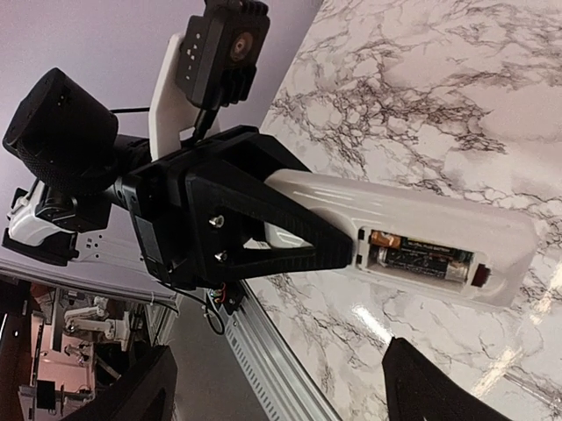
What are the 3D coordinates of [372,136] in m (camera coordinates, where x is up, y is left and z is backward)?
(0.106, -0.146, -0.424)

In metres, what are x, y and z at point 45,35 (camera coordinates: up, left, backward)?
(0.378, 0.501, -0.455)

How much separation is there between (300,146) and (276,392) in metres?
0.440

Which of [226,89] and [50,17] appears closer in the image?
[226,89]

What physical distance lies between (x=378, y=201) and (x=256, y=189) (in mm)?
53

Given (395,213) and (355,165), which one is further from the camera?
(355,165)

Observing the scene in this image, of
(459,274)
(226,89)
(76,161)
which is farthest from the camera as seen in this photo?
(76,161)

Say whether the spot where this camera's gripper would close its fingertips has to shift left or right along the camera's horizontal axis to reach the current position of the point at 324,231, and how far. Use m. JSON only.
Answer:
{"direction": "right", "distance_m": 0.019}

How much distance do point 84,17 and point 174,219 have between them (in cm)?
65.2

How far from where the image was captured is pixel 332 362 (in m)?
0.373

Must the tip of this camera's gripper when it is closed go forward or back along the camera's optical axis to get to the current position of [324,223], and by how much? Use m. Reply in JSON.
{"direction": "forward", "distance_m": 0.038}

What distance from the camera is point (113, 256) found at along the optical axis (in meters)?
0.465

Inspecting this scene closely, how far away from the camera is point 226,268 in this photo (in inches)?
6.11

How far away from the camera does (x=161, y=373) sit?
0.080m

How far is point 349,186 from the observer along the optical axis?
0.129 meters

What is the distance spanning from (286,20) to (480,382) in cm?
81.7

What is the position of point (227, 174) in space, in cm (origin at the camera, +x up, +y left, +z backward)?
(1.6, 2.1, -13.7)

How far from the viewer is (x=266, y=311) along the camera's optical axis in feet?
1.707

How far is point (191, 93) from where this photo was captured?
128mm

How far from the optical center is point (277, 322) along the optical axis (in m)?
0.488

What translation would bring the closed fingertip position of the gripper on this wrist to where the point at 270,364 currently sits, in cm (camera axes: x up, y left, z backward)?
(-21.6, 0.9, -37.8)

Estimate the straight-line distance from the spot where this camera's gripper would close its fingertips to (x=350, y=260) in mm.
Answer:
58

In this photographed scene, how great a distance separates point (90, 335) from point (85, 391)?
240.2 centimetres

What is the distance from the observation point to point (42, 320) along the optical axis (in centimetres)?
309.2

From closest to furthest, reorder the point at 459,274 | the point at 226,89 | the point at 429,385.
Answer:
1. the point at 429,385
2. the point at 459,274
3. the point at 226,89

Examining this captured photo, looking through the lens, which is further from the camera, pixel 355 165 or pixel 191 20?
pixel 355 165

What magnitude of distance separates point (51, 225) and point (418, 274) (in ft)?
1.276
